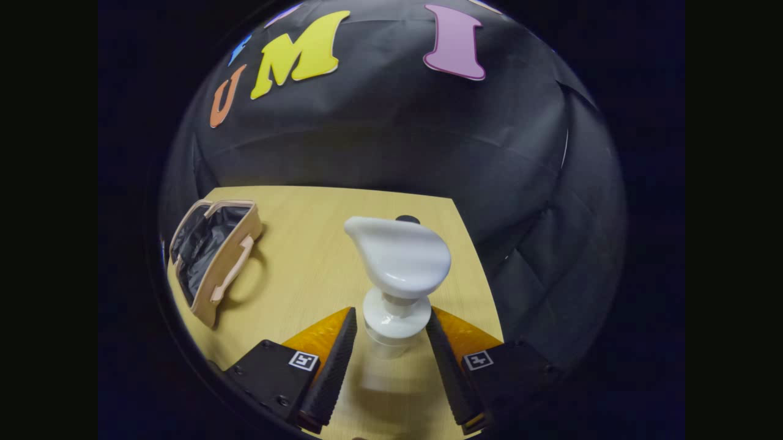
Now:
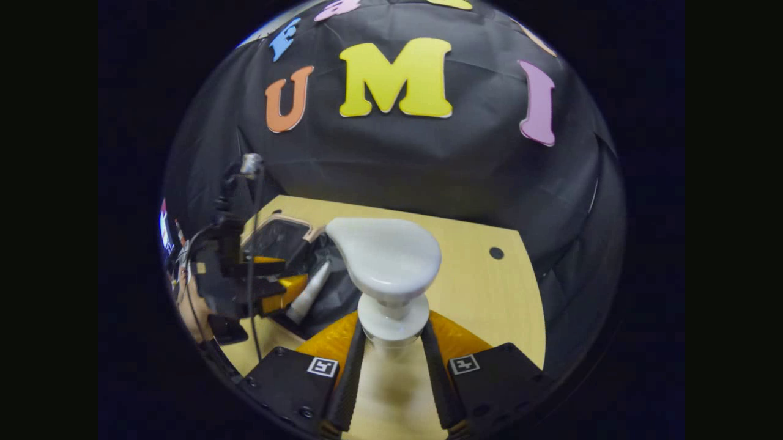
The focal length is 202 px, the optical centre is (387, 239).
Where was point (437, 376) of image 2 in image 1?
on the gripper
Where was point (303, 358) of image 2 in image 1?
on the gripper
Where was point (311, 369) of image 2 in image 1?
on the gripper
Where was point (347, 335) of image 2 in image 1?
on the gripper
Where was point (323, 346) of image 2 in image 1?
on the gripper
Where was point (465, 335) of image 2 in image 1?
on the gripper
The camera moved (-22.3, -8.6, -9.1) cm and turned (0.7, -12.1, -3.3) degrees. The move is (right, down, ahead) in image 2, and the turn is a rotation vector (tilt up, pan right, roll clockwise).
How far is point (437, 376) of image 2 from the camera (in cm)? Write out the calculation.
In image 1: it moves with the camera, so can't triangulate
Depth ≈ 6.5 cm
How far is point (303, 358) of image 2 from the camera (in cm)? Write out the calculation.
In image 1: it moves with the camera, so can't triangulate
Depth ≈ 6.8 cm
